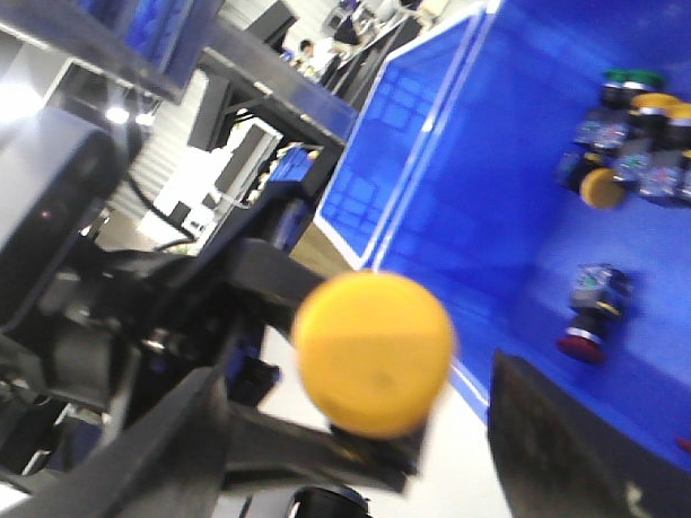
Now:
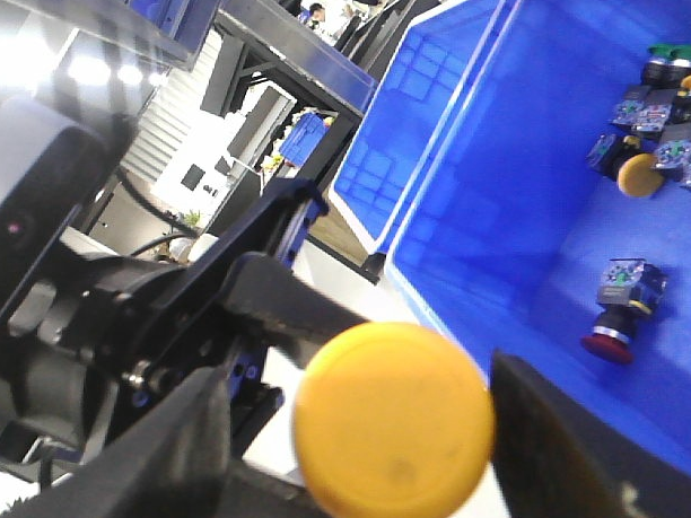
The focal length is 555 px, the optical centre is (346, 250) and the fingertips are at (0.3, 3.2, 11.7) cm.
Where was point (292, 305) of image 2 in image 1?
[289, 280]
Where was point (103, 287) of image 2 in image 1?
[124, 268]
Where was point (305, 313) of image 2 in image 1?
[300, 286]
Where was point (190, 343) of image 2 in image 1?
[200, 318]
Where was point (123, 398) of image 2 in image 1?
[144, 363]
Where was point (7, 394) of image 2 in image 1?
[37, 367]
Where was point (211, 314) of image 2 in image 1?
[217, 291]
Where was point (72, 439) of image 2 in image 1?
[98, 402]
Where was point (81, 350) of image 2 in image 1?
[109, 320]
